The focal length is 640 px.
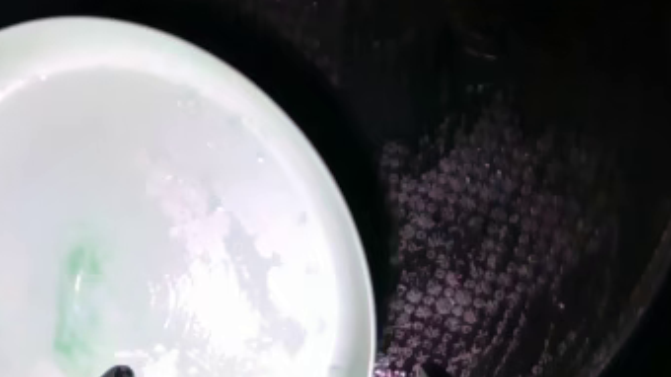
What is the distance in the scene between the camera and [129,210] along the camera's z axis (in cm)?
20.9

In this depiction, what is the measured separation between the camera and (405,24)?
18.6 centimetres

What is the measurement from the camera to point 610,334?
19.4 cm

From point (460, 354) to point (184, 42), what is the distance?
12.9 cm

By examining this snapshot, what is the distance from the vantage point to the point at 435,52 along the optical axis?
0.19m

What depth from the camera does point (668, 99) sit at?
0.590 feet

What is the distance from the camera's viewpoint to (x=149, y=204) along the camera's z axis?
0.682 feet

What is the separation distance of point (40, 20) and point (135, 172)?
56 millimetres

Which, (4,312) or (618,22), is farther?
(4,312)

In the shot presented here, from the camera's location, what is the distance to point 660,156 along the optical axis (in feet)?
0.60

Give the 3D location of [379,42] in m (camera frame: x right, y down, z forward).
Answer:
(0.012, -0.042, 0.188)

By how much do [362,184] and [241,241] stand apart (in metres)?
0.04

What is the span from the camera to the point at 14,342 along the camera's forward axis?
0.746 ft

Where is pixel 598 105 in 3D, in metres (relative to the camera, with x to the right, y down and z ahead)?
(0.071, -0.023, 0.183)

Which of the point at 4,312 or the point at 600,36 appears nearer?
the point at 600,36

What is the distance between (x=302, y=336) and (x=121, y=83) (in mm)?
101

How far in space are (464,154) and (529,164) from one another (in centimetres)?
1.8

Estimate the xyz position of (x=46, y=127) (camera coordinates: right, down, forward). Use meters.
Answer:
(-0.098, -0.021, 0.208)

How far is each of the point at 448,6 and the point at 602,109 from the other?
5.0cm

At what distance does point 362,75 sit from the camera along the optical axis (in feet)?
0.62
